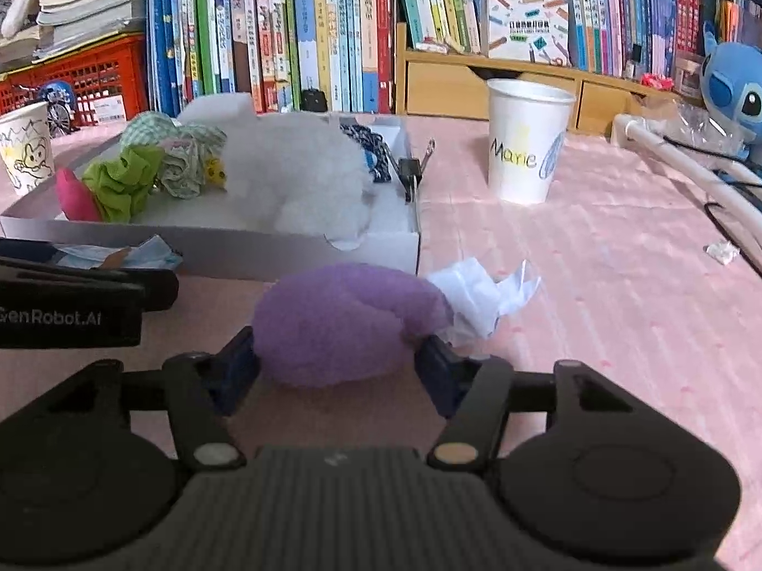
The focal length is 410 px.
In a depth image where larger numbers mean farther from the camera, which would have the larger value, the paper cup or the purple scrunchie? -> the paper cup
If you stood in front of the camera facing into its lens, which hand would be on the side of the paper cup: right or left? -> left
If x runs from the photo's left edge rightward, is the paper cup's x minus the purple scrunchie's x positive? -> yes
